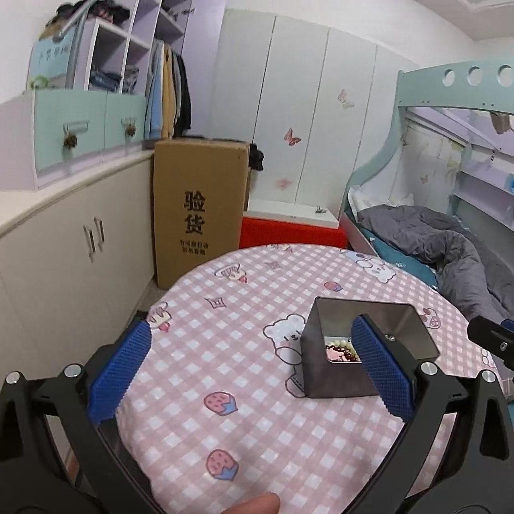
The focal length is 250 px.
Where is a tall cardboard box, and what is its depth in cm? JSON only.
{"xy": [199, 176], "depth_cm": 108.5}
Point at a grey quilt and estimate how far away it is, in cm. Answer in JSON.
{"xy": [440, 238], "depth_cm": 106.6}
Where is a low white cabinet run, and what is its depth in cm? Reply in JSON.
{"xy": [54, 290], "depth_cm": 50.6}
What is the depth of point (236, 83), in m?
1.459
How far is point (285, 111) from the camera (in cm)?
155.8
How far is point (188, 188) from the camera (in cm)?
111.3
